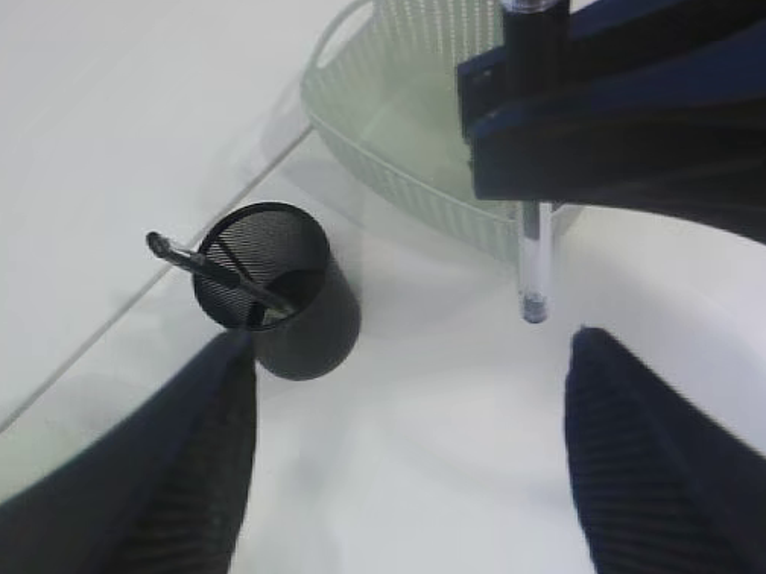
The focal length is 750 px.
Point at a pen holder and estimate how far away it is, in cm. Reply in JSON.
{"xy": [283, 287], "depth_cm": 52.9}
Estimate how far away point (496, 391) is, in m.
0.483
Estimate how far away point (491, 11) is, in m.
0.548
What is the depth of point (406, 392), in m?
0.491
